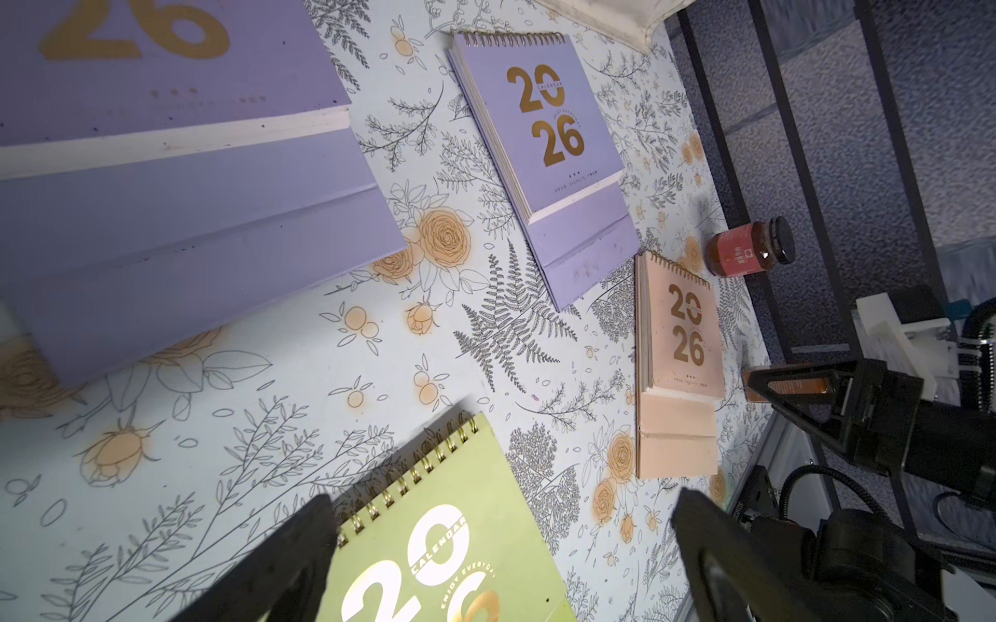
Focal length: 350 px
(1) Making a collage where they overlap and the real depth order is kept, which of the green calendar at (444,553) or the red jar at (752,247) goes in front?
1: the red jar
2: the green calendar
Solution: 2
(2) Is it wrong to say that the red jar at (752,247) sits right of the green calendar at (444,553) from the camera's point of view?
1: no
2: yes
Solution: 1
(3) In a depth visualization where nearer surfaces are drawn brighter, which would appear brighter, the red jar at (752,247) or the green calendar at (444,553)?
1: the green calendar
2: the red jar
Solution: 1
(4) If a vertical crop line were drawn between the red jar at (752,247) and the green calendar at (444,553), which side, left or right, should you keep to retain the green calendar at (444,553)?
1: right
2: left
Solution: 2
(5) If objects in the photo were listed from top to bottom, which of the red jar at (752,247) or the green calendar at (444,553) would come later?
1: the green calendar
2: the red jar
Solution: 1
